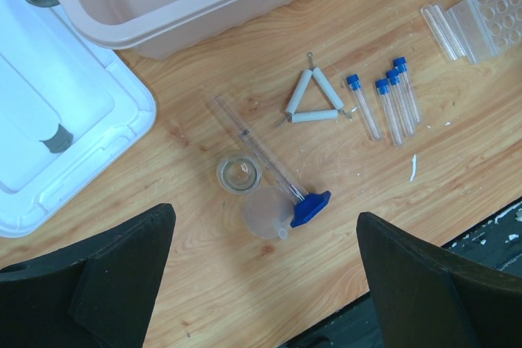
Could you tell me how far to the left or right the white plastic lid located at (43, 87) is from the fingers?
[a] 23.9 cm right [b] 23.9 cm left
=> [b]
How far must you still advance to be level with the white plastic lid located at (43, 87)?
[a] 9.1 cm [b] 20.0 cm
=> [b]
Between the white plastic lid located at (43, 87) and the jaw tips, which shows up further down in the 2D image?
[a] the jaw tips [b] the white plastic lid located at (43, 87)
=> [a]
